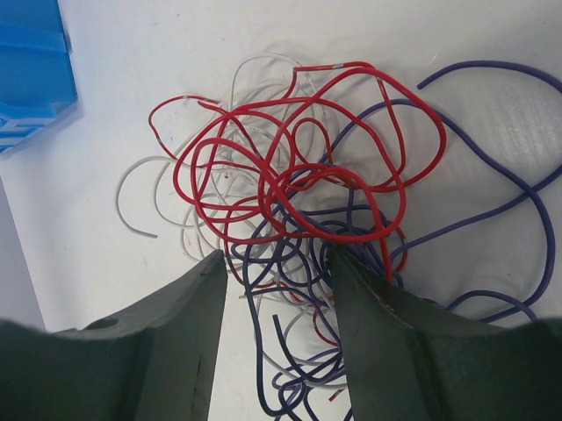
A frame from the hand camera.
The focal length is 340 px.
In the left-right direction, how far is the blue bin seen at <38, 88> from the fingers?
8.2 in left

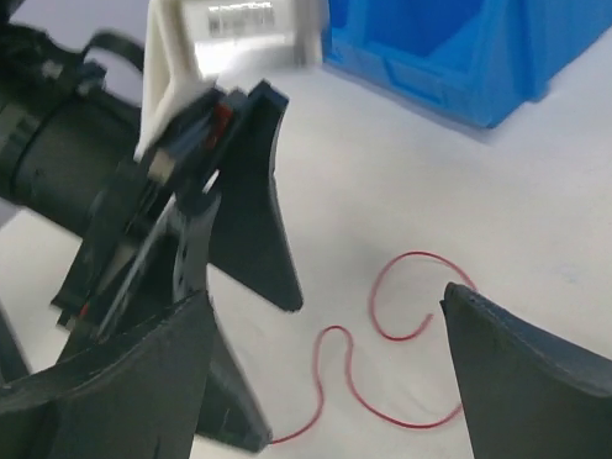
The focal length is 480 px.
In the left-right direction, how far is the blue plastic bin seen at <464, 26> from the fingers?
5.3 in right

